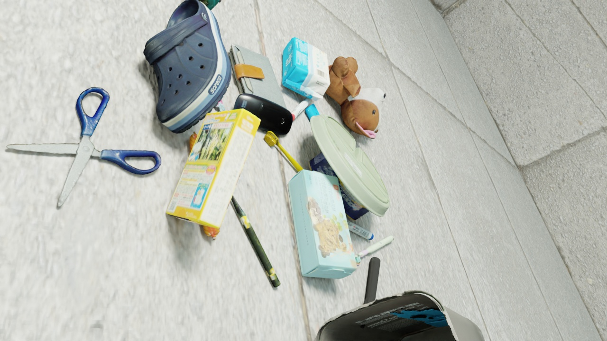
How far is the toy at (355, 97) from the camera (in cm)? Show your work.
Opposite edges: (328, 66), (379, 123)
Actual span across the line of sight ~ 17.8 cm
Span in the image = sqrt((379 - 328)**2 + (123 - 66)**2) = 76 px
Focal length ~ 440 px
Depth = focal length * actual span / span in the image = 440 * 17.8 / 76 = 103.1 cm
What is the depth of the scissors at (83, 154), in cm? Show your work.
Opposite edges: (15, 150), (102, 88)
Actual span across the line of sight ~ 12.1 cm
Span in the image = sqrt((102 - 15)**2 + (150 - 88)**2) = 107 px
Depth = focal length * actual span / span in the image = 440 * 12.1 / 107 = 49.8 cm
